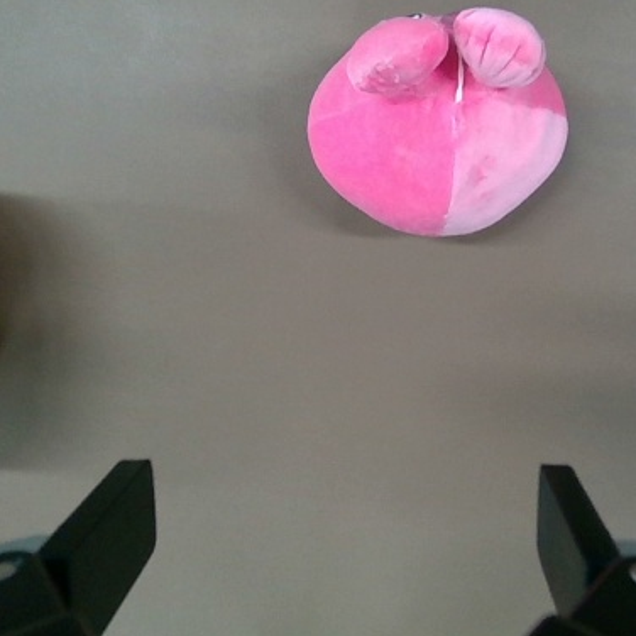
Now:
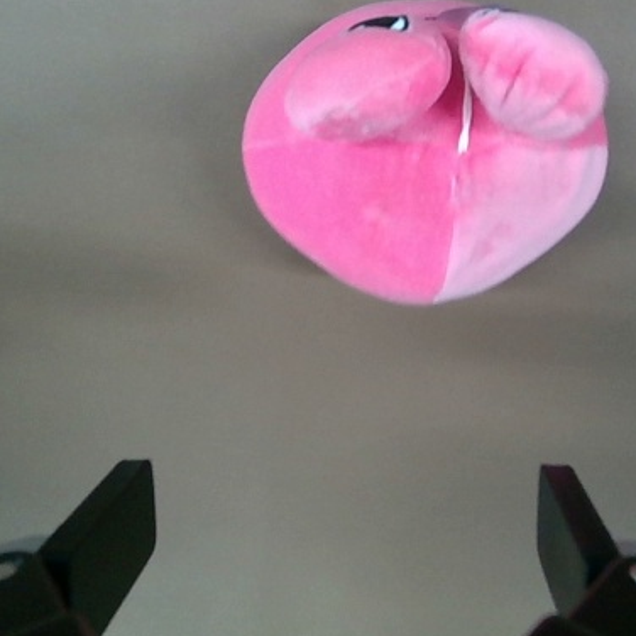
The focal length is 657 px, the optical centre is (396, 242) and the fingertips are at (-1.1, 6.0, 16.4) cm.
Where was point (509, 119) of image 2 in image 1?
[486, 73]
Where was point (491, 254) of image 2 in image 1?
[483, 181]
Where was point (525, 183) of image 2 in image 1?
[502, 126]
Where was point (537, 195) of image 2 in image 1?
[511, 136]
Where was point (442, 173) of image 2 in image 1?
[446, 116]
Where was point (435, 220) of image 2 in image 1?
[443, 150]
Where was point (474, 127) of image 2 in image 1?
[466, 86]
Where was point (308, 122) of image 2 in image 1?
[362, 76]
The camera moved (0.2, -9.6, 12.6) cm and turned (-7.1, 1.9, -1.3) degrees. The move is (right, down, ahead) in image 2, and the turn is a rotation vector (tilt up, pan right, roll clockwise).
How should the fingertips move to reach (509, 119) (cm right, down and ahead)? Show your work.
Same point in image 1: (486, 73)
Lens distortion: small
Without the rotation = (486, 73) rotated by (7.1, -1.9, 1.3) degrees = (472, -14)
Disparity in y = -14 - 119 = -133 px
Pixels from centre = -14 - 242 = -256 px
Depth = (focal length · move down - pixels from centre · move ahead) / disparity = (657 · (-9.6) - (-256) · 12.6) / (-133) = (-6307.2 - (-3225.6)) / (-133) = -3081.6 / (-133) = 23.2 cm
Right of the camera = (x - centre x) · depth / focal length = (509 - 396) · 23.2 / 657 = 4.0 cm
Down from the camera = (y - centre y) · depth / focal length = (119 - 242) · 23.2 / 657 = -4.3 cm
From the fingertips = (right, down, depth) - fingertips = (4.0, -4.3, 23.2) - (-1.1, 6.0, 16.4) = (5.1, -10.3, 6.8) cm
Between the fingers? no
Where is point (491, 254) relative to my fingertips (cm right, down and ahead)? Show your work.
Same point in image 1: (483, 181)
Lens distortion: small
Without the rotation = (483, 181) rotated by (7.1, -1.9, 1.3) degrees = (465, 100)
Disparity in y = 100 - 254 = -154 px
Pixels from centre = 100 - 242 = -142 px
Depth = (focal length · move down - pixels from centre · move ahead) / disparity = (657 · (-9.6) - (-142) · 12.6) / (-154) = (-6307.2 - (-1789.2)) / (-154) = -4518 / (-154) = 29.3 cm
Right of the camera = (x - centre x) · depth / focal length = (491 - 396) · 29.3 / 657 = 4.2 cm
Down from the camera = (y - centre y) · depth / focal length = (254 - 242) · 29.3 / 657 = 0.5 cm
From the fingertips = (right, down, depth) - fingertips = (4.2, 0.5, 29.3) - (-1.1, 6.0, 16.4) = (5.3, -5.5, 12.9) cm
Between the fingers? no
